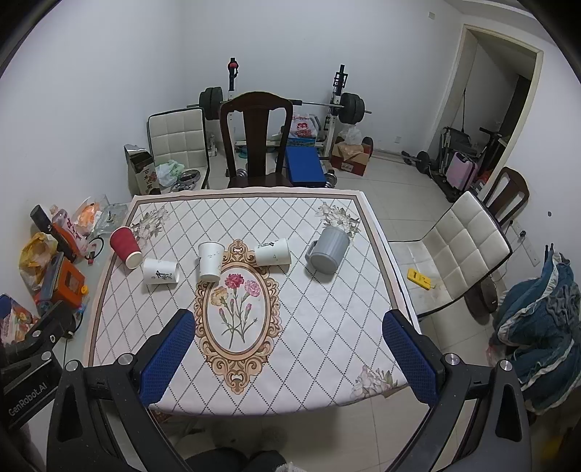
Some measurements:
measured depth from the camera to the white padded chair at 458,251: 0.871 m.
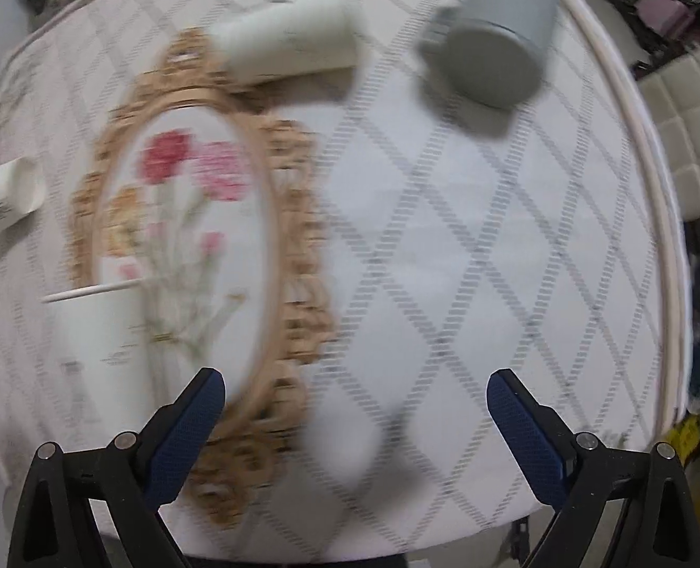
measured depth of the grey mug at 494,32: 0.130 m.
